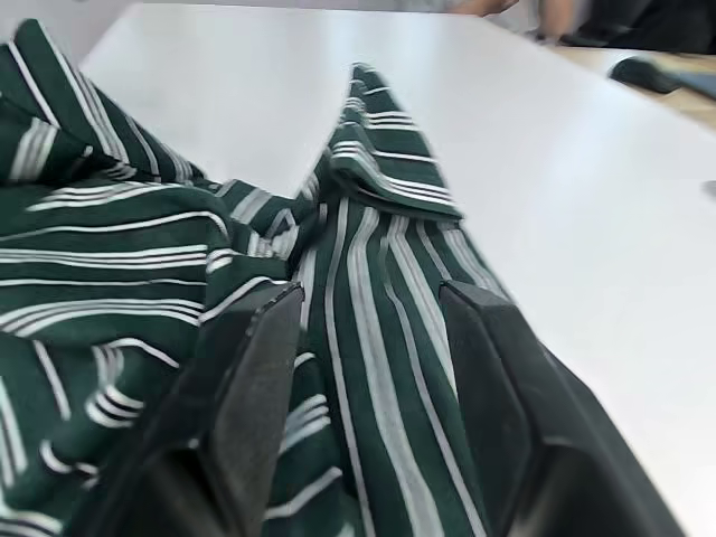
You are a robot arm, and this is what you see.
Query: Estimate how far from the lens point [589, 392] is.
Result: Close to 60 mm.
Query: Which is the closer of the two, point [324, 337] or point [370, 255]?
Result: Point [324, 337].
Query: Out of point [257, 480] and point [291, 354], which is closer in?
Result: Point [257, 480] is the nearer one.
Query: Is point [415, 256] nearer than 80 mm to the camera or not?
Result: Nope
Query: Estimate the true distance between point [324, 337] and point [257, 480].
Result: Looks like 79 mm.
